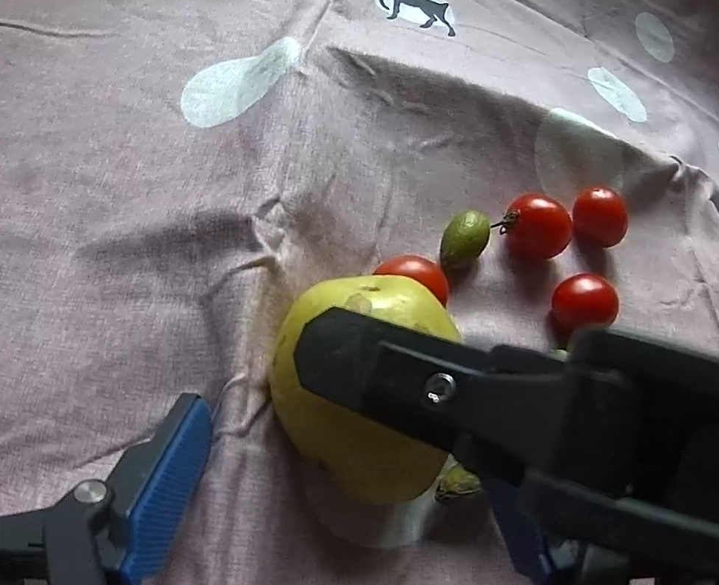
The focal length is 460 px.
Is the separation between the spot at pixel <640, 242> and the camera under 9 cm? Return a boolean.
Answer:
False
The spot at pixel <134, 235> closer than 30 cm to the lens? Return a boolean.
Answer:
True
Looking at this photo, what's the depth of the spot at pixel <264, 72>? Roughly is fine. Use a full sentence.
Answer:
The estimated depth of the spot at pixel <264, 72> from the camera is 19 cm.
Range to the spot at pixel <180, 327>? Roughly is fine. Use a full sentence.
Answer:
In camera coordinates, the spot at pixel <180, 327> has a depth of 12 cm.
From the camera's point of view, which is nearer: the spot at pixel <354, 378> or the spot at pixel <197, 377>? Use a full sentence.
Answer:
Comparing how far the spot at pixel <354, 378> and the spot at pixel <197, 377> are from the camera, the nearer is the spot at pixel <354, 378>.
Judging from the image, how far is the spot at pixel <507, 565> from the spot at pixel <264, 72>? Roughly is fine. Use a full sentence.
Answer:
The spot at pixel <264, 72> lies at a distance from the spot at pixel <507, 565> of about 23 cm.
